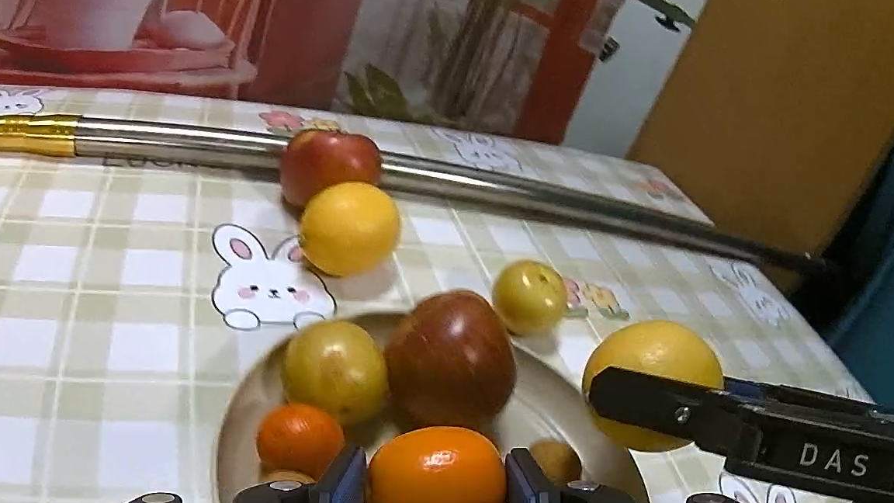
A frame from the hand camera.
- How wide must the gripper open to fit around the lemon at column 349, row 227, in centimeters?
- A gripper closing on the lemon at column 349, row 227 needs an opening of about 6.1 centimeters.
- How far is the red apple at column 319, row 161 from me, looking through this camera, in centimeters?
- Looking through the camera, the red apple at column 319, row 161 is about 35.4 centimeters away.
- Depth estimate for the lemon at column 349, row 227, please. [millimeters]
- Relative to the camera, the lemon at column 349, row 227 sits at a depth of 322 millimeters.
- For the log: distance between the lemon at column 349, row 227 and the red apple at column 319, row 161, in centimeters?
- From the lemon at column 349, row 227 to the red apple at column 319, row 161 it is 6.4 centimeters.
